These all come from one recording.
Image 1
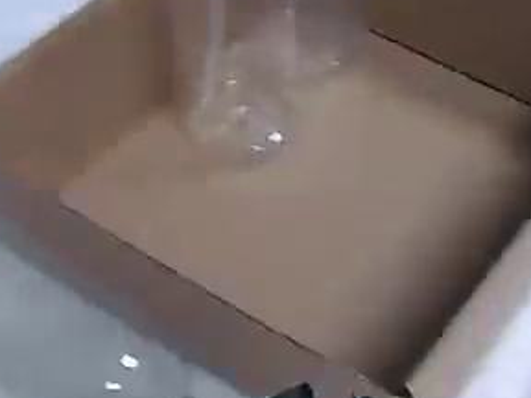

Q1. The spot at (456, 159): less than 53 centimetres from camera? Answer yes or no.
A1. yes

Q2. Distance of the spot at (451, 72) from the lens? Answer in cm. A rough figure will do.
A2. 33

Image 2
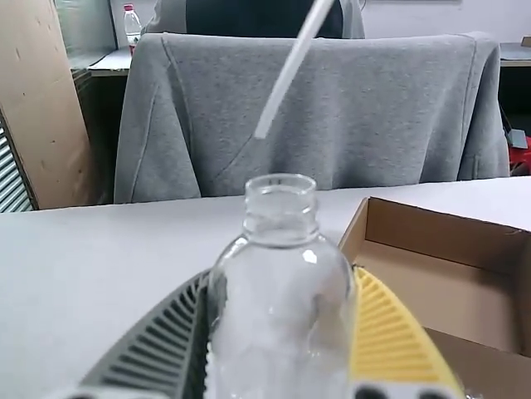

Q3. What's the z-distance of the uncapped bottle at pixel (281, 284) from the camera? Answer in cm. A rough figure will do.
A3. 10

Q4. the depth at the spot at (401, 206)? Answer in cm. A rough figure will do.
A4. 37

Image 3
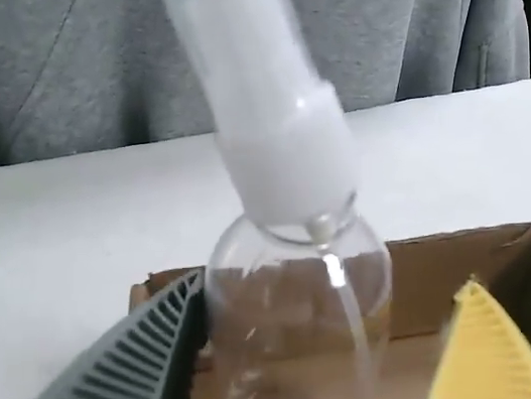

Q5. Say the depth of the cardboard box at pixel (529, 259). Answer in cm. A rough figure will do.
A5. 18

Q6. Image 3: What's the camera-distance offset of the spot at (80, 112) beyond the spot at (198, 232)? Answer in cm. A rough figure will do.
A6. 5

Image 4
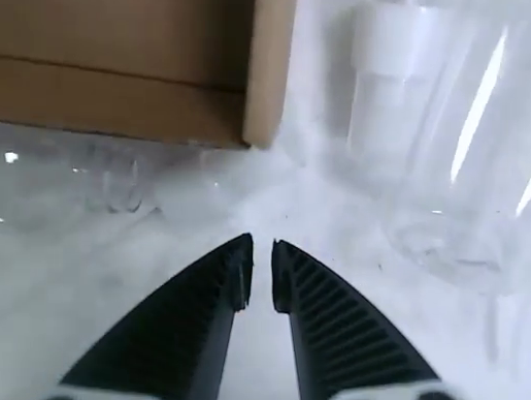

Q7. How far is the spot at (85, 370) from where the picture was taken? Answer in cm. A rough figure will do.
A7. 9

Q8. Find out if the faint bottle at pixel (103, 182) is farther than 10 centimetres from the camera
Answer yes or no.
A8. yes

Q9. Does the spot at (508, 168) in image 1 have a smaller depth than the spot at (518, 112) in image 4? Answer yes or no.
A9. no

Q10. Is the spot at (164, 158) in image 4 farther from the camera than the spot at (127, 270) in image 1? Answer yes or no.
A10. no

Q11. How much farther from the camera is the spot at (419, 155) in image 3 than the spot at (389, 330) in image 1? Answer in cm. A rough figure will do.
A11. 5

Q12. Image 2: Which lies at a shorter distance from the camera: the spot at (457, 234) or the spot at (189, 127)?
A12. spot at (457, 234)

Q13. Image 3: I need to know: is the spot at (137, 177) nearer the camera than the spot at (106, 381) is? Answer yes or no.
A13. no

